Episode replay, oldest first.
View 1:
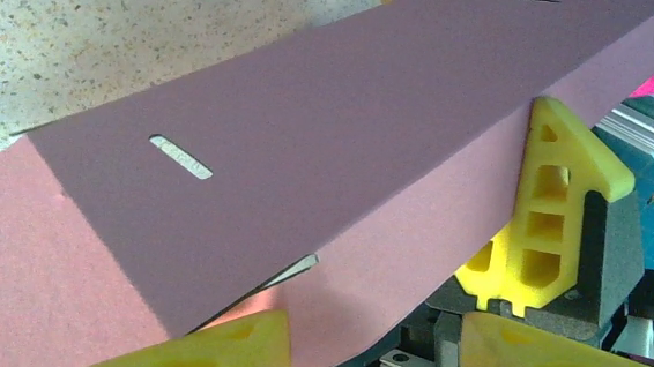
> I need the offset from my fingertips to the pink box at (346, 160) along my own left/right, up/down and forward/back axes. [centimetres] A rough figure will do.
left by 1cm, then up by 2cm, then forward by 4cm
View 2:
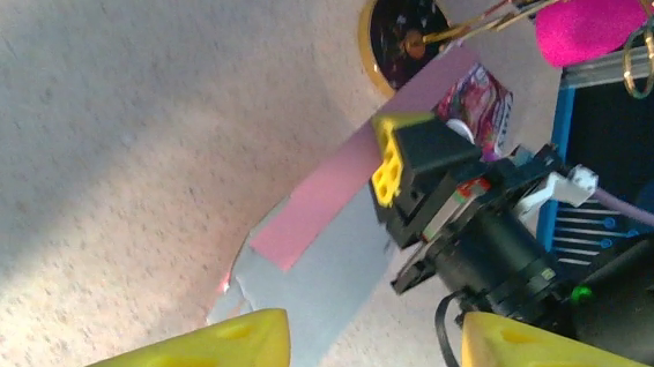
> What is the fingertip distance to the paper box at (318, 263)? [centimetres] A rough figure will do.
41cm
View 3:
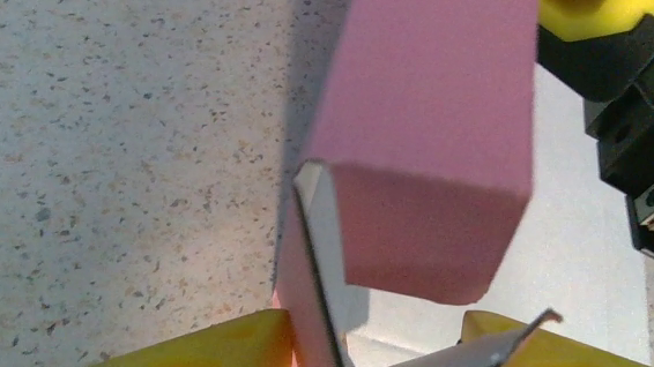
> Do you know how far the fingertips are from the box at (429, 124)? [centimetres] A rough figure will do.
5cm
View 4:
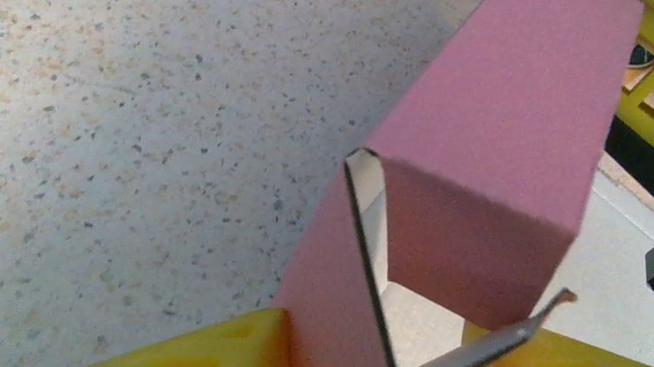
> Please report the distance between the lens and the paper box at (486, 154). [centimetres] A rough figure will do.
6cm
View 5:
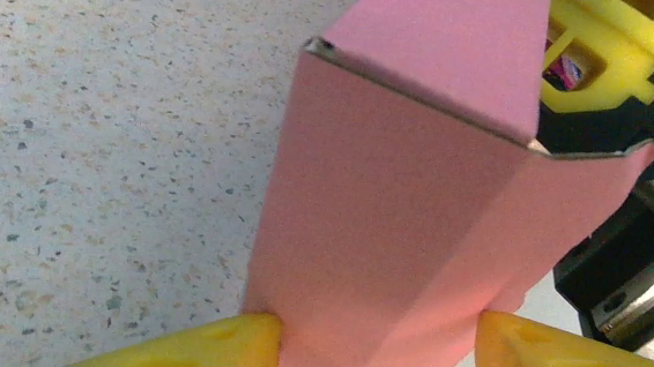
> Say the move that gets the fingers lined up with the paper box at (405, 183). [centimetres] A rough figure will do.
right by 0cm, then up by 5cm
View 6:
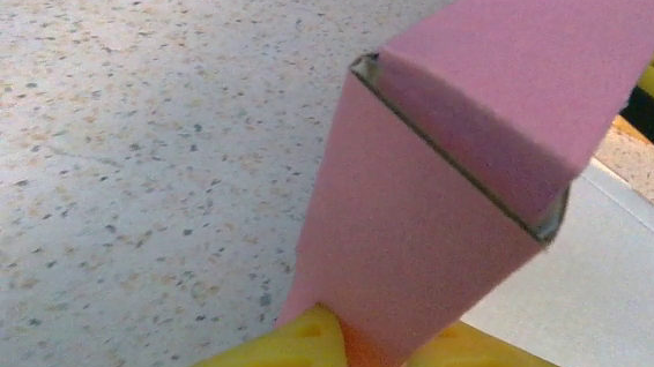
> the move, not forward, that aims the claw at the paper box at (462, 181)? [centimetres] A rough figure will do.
right by 1cm, then up by 5cm
